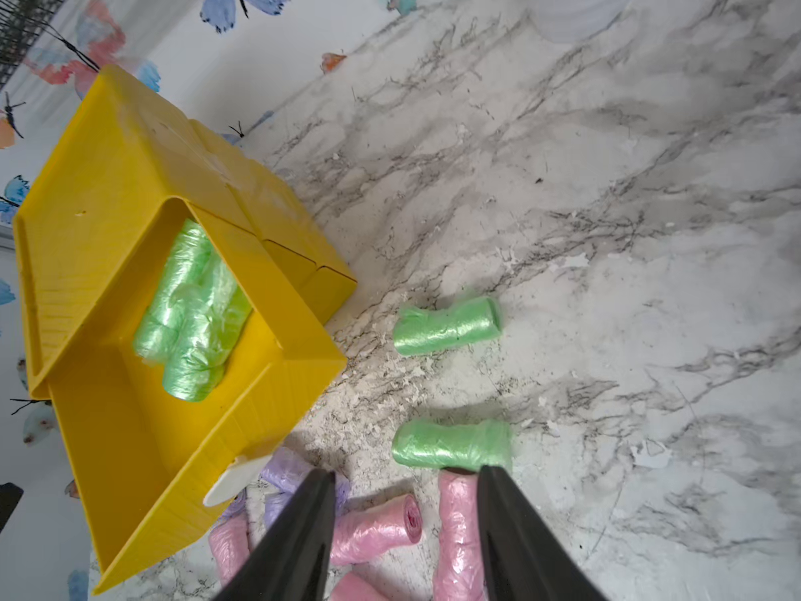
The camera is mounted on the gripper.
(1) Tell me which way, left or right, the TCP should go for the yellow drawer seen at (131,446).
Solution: Left!
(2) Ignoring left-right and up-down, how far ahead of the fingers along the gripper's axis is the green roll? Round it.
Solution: 15 centimetres or so.
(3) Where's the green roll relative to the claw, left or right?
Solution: Right for the green roll.
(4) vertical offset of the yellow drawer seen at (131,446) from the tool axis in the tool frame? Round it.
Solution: It's 13 centimetres down.
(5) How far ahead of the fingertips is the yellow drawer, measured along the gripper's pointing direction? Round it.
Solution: About 12 centimetres, forward only.
